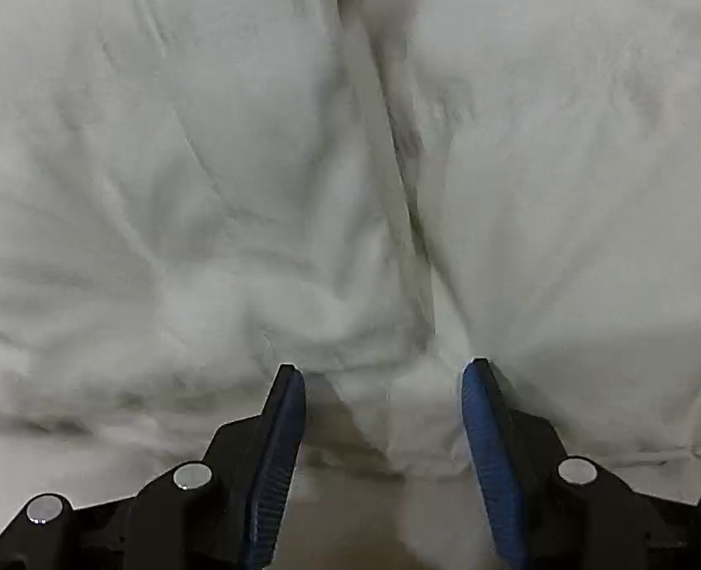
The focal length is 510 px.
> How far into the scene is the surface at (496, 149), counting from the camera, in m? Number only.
0.134
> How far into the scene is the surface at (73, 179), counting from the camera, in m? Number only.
0.144
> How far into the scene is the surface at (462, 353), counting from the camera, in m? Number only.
0.134
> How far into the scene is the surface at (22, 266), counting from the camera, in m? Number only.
0.146
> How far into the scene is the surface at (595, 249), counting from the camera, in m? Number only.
0.123
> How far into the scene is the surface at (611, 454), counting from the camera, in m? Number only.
0.125
